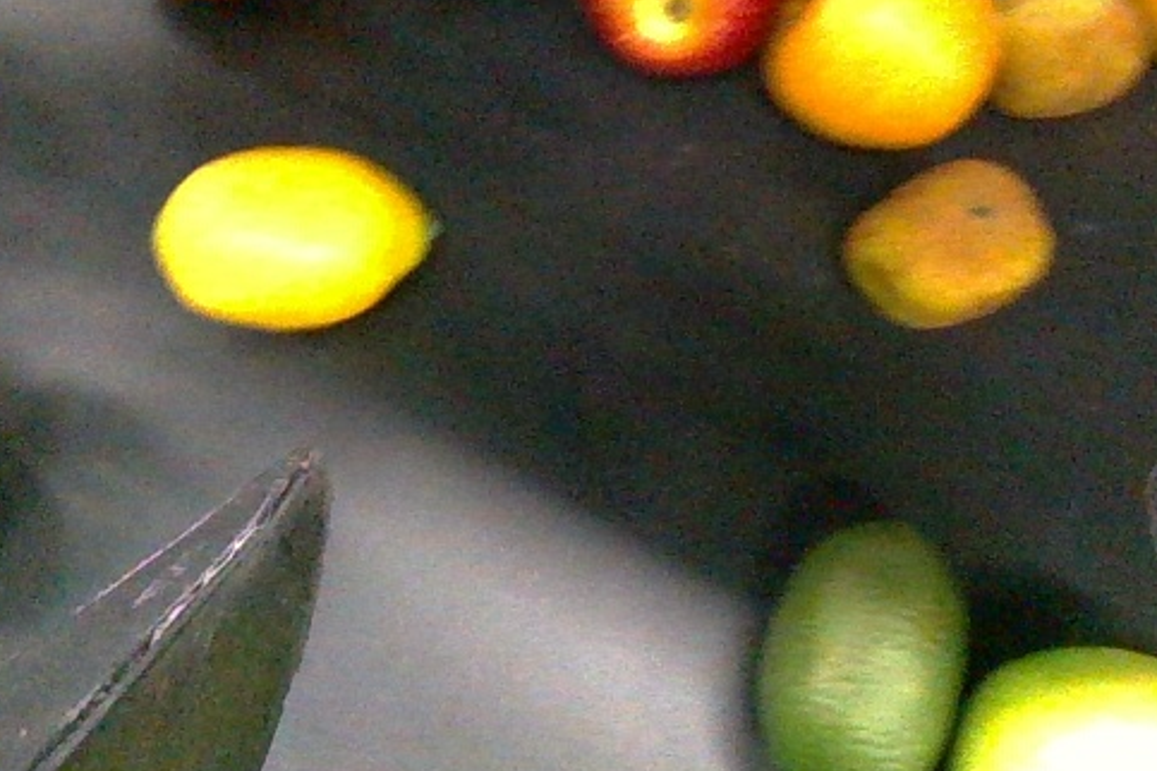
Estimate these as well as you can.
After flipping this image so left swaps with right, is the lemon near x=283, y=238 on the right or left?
Right.
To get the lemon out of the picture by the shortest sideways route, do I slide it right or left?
Left.
